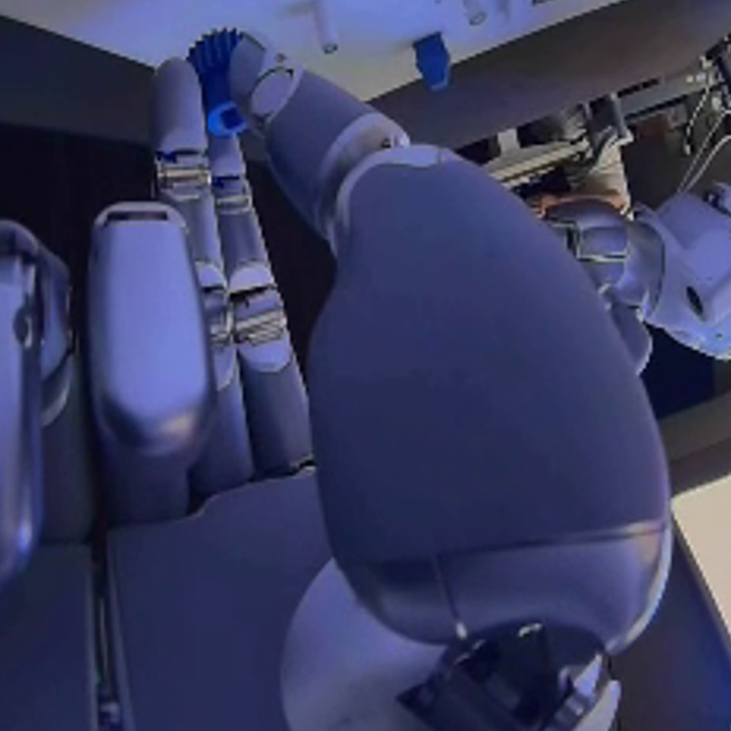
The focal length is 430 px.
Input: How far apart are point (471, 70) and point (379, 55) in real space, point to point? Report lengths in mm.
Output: approx. 111 millimetres
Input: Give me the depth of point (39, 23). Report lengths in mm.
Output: approx. 96 millimetres
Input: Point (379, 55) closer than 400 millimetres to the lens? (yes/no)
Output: yes
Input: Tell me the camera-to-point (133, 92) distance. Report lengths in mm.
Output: approx. 182 millimetres
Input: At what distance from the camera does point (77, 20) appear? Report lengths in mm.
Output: approx. 103 millimetres
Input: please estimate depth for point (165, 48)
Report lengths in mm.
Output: approx. 144 millimetres
